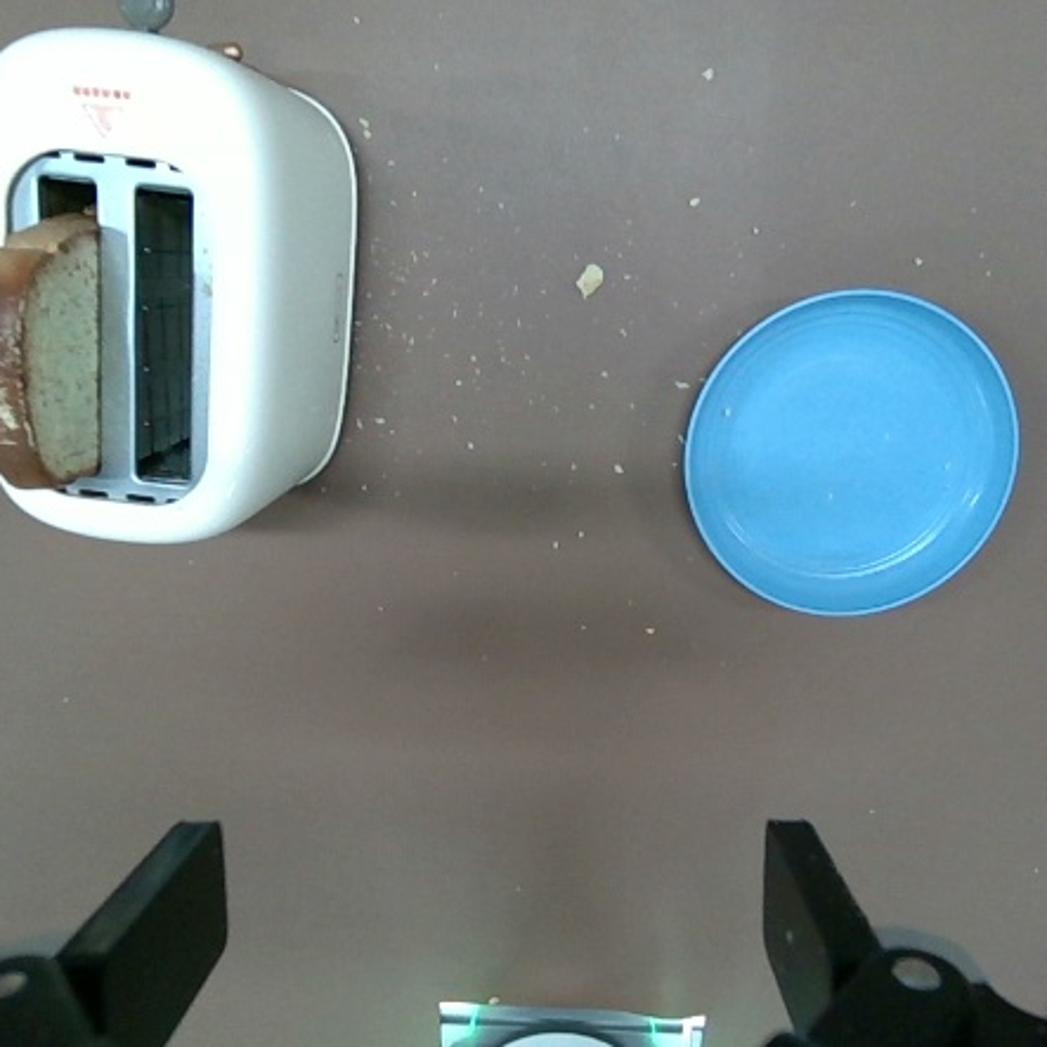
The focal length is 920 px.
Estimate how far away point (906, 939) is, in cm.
65.3
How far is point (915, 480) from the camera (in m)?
0.564
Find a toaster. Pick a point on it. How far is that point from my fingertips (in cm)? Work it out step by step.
Where the fingertips would meet: at (498, 840), depth ≈ 16.4 cm
Toaster: at (213, 176), depth ≈ 38.1 cm
Forward = object depth - fingertip depth = 38.1 - 16.4 = 21.7 cm
Right of the fingertips ≈ -13.3 cm
Down from the fingertips ≈ -19.6 cm
Distance = √(forward² + right² + down²) = √(21.7² + (-13.3)² + (-19.6)²) = 32.1 cm
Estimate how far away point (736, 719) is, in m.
0.613
